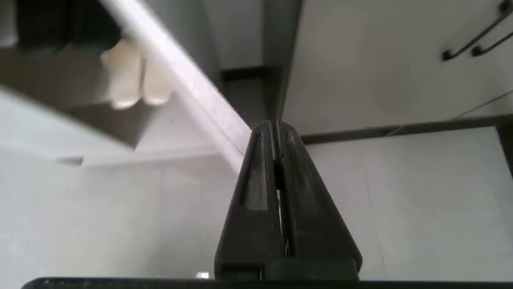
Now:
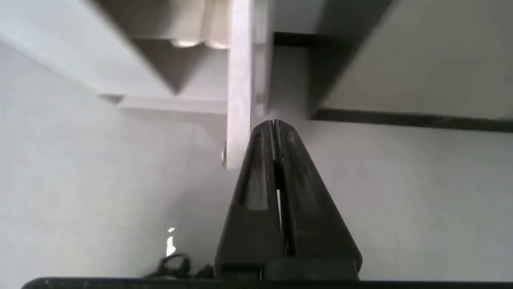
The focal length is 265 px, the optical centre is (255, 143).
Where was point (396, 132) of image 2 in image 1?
[360, 146]
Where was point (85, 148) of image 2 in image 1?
[52, 216]
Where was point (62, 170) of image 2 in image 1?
[30, 243]
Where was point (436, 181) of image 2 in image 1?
[408, 187]
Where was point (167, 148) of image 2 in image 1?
[138, 201]
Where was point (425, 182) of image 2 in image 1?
[397, 190]
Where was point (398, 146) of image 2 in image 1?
[365, 159]
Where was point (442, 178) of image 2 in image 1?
[413, 183]
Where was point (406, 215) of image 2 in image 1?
[386, 227]
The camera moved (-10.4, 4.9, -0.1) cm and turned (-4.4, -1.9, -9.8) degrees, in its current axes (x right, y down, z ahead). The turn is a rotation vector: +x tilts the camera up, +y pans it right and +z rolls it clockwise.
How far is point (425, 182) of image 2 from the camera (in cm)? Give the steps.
Same point in image 1: (397, 190)
Lens distortion: small
Without the rotation = (397, 190) rotated by (4.4, 1.9, 9.8) degrees = (398, 194)
Disparity in x = 398 - 425 = -27 px
Pixels from centre = 398 - 255 = 143 px
Depth = (focal length · move right - pixels from centre · move ahead) / disparity = (265 · (-10.4) - 143 · (-0.1)) / (-27) = (-2756 - (-14.3)) / (-27) = -2741.7 / (-27) = 101.5 cm
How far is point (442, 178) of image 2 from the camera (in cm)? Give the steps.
Same point in image 1: (413, 183)
Lens distortion: small
Without the rotation = (413, 183) rotated by (4.4, 1.9, 9.8) degrees = (415, 190)
Disparity in x = 415 - 442 = -27 px
Pixels from centre = 415 - 255 = 160 px
Depth = (focal length · move right - pixels from centre · move ahead) / disparity = (265 · (-10.4) - 160 · (-0.1)) / (-27) = (-2756 - (-16)) / (-27) = -2740 / (-27) = 101.5 cm
